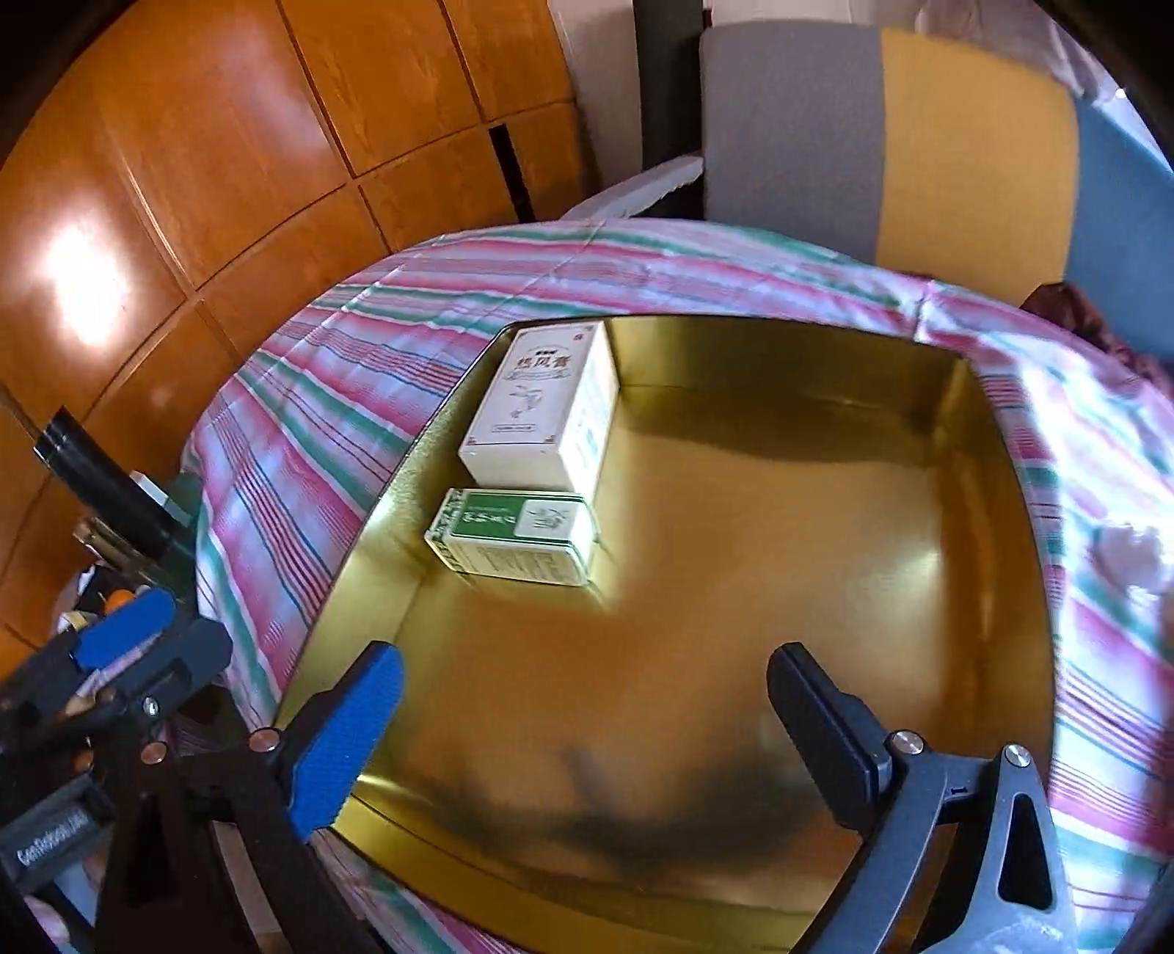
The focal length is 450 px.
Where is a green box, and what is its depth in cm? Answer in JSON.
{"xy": [514, 540], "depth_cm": 19.0}
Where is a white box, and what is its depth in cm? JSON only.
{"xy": [544, 412], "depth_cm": 20.1}
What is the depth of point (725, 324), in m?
0.220
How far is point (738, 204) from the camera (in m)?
0.731
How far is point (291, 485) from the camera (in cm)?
31.9
